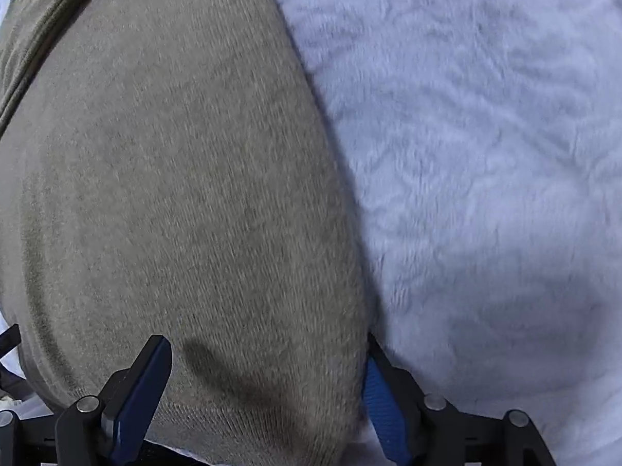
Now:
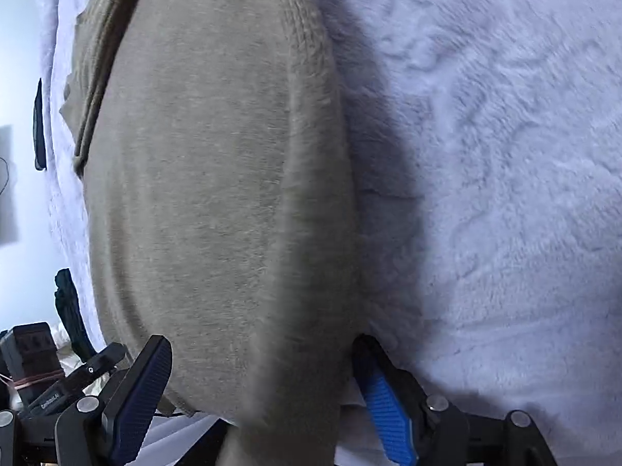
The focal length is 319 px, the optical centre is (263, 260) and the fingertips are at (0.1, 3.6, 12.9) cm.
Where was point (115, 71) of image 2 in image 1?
[47, 67]
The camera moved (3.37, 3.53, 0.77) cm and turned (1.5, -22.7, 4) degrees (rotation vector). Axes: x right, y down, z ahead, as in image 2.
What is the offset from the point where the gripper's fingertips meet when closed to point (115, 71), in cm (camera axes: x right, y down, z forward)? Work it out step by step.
Same point in image 1: (47, 67)
Lens distortion: too large to triangulate
Estimated depth: about 22.5 cm
Right of the camera: about -13.3 cm
Down from the camera: about -17.0 cm
Offset = (right, down, depth) - fingertips = (-13.3, -17.0, 22.5) - (0.1, 3.6, 12.9) = (-13.4, -20.6, 9.6) cm
Between the fingers? no
